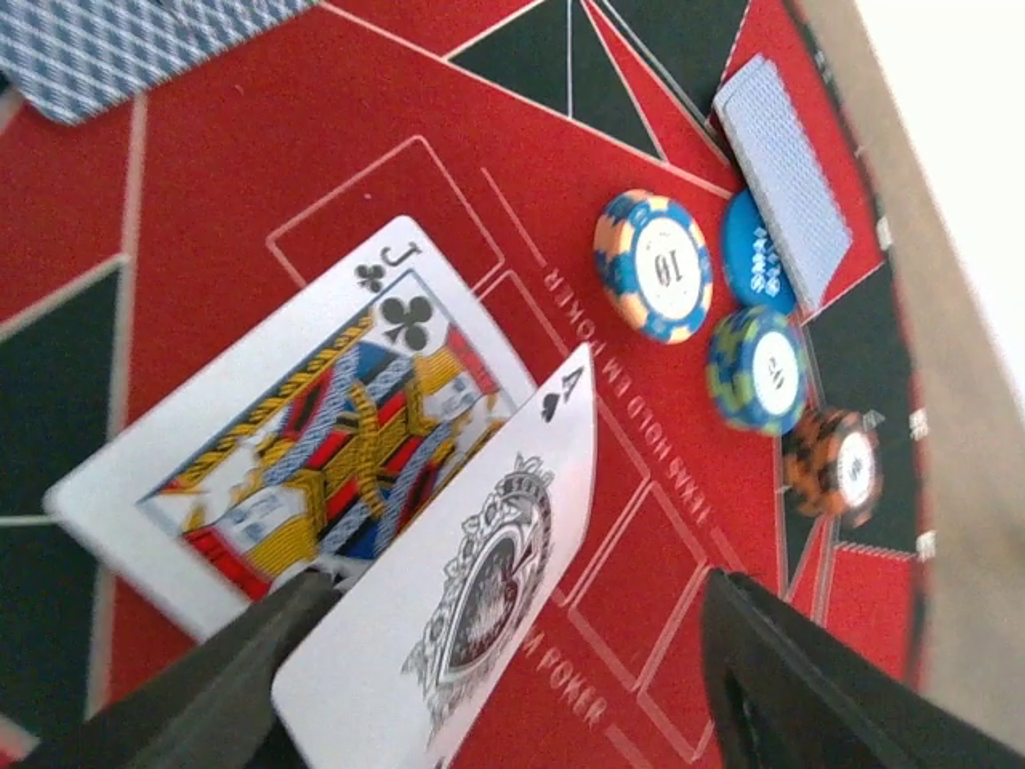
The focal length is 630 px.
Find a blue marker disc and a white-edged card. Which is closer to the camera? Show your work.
Blue marker disc: at (753, 265), depth ≈ 21.7 cm
White-edged card: at (311, 441), depth ≈ 11.8 cm
Compare the depths: 11.8 < 21.7
Closer to the camera: white-edged card
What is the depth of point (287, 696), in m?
0.070
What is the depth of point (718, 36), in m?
0.222
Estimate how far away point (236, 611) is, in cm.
10.8
